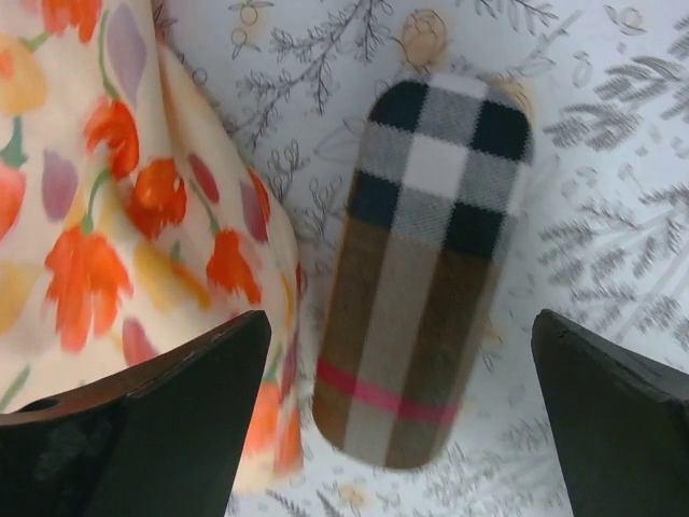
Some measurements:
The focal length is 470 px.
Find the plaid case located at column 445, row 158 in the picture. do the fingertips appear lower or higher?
The fingertips are lower in the picture.

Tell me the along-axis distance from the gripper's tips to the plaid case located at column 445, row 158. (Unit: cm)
Around 3.9cm forward.

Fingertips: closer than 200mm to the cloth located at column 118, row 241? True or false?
True.

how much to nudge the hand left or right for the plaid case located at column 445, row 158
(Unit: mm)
Best guess: 15mm to the right.

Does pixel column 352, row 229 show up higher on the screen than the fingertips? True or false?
True.

